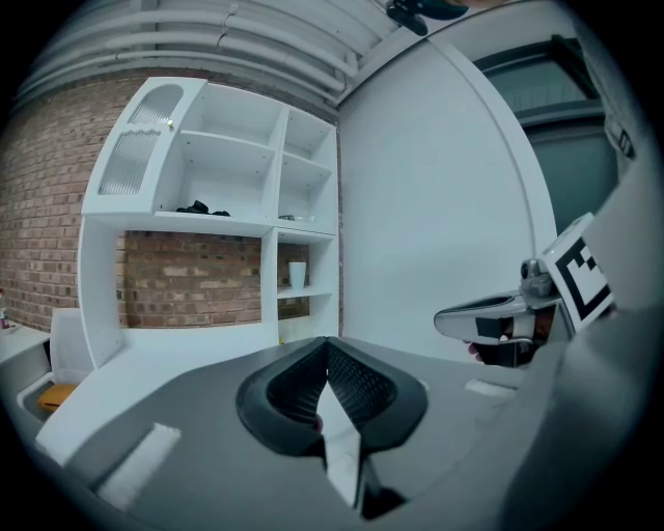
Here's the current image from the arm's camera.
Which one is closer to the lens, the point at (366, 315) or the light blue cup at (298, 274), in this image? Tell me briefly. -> It looks like the light blue cup at (298, 274) is nearer.
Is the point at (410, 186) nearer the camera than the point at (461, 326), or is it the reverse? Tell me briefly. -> Closer: the point at (461, 326)
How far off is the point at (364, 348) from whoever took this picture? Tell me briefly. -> Somewhere near 0.088 m.
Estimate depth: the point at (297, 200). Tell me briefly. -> I'd say 0.856 m.
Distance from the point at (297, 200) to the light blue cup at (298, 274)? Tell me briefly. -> Just about 0.447 m.
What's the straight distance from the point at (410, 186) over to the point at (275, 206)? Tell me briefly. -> It comes to 0.707 m.
